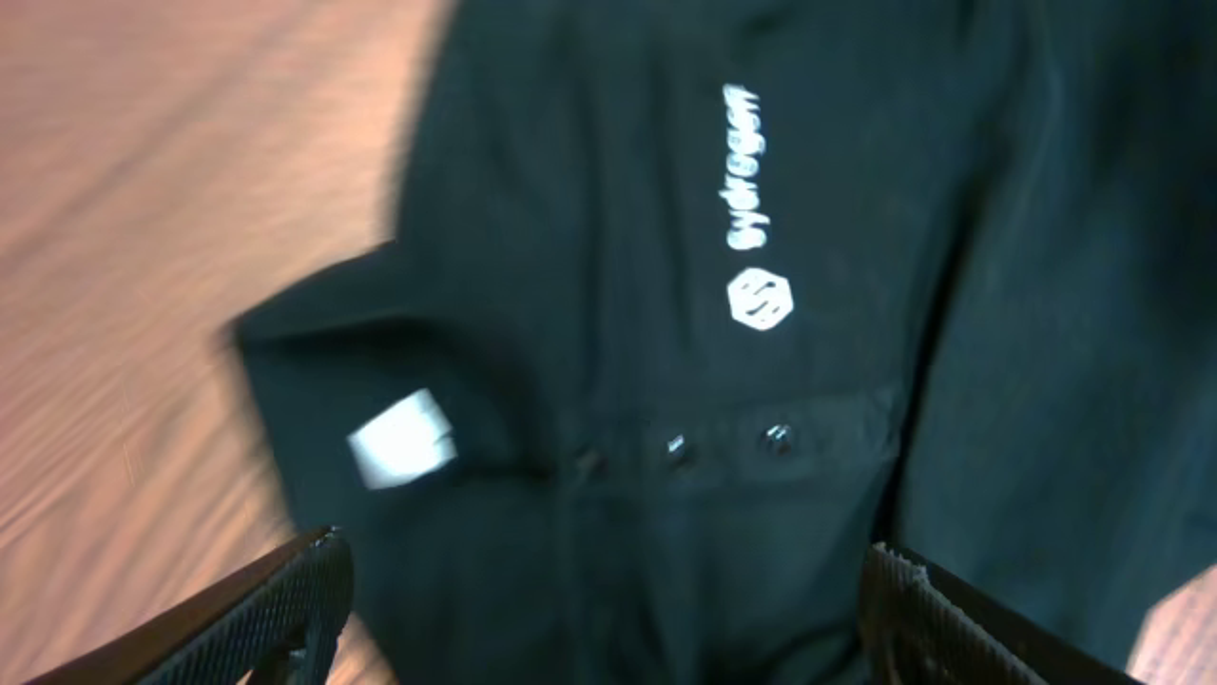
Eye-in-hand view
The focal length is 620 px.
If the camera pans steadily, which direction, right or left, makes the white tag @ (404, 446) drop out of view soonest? Right.
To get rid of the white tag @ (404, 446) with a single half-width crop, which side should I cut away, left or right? Left.
